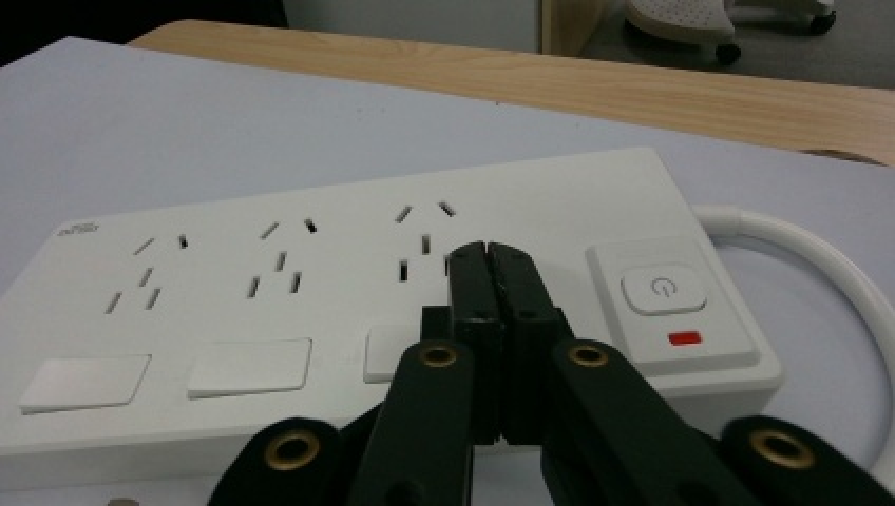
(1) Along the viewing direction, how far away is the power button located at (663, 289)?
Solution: ~0.109 meters.
